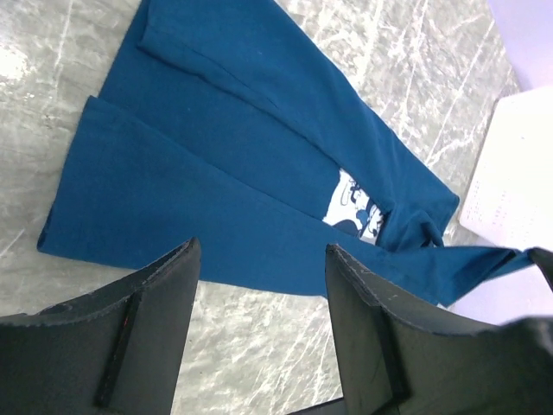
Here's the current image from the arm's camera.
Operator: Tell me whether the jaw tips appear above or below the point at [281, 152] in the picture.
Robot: below
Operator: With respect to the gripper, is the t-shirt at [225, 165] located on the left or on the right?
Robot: left
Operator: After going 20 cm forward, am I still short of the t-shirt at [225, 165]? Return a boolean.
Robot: false
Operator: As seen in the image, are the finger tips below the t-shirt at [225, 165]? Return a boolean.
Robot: true
